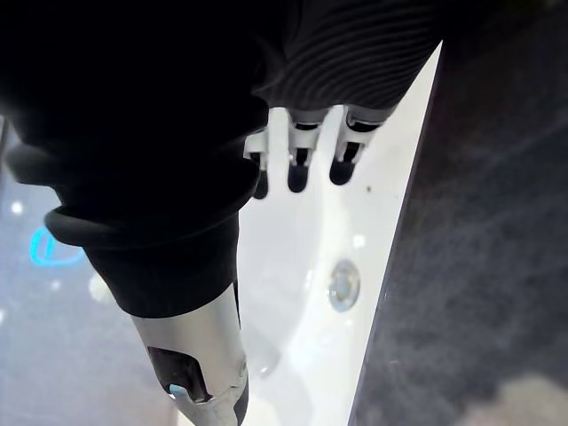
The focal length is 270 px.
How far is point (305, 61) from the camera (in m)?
0.069
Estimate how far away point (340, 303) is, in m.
0.286
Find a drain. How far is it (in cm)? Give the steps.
Pixel: (342, 293)
Endpoints: (339, 310), (350, 262)
Span in pixels = √((350 - 339)² + (310 - 262)²) = 49 px
Physical span ≈ 5.3 cm
Depth = focal length × physical span / span in pixels = 270 × 5.3 / 49 = 29.2 cm
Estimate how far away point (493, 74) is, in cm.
4.5
